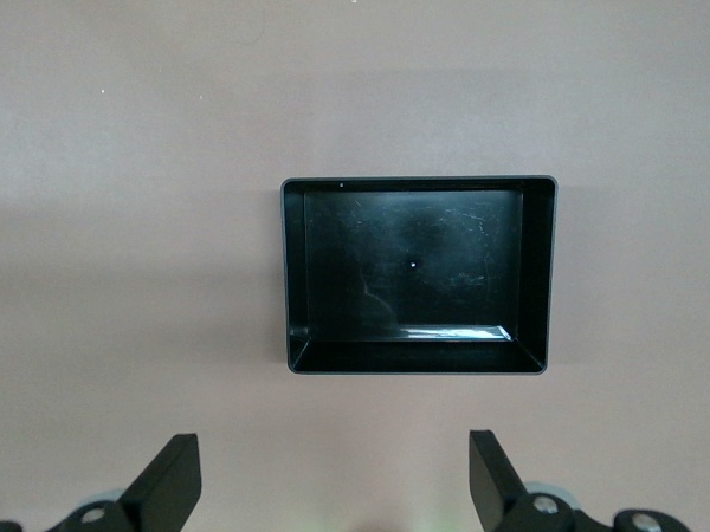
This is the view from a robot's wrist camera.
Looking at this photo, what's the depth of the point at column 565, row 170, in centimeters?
61.2
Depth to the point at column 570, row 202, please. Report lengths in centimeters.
61.8
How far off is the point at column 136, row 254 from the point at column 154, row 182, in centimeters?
10.9
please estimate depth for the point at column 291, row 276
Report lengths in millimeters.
614
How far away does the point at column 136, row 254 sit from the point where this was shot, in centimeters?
67.4
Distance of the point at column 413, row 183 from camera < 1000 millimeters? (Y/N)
Y
